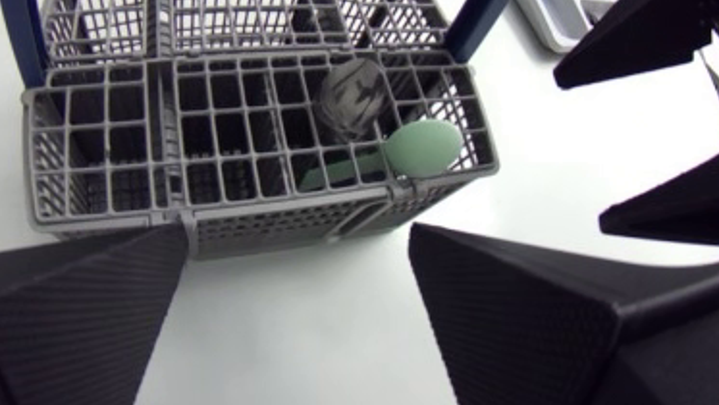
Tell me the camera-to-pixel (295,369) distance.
approximately 26.6 centimetres
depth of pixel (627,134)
approximately 46.3 centimetres
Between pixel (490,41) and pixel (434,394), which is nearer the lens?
pixel (434,394)
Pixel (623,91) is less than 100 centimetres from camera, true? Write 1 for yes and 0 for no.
1
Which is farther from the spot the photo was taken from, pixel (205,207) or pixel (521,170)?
pixel (521,170)
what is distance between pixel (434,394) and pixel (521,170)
approximately 20.7 centimetres
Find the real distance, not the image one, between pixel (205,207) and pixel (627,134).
approximately 50.1 centimetres
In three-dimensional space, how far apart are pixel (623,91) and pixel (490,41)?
approximately 22.8 centimetres
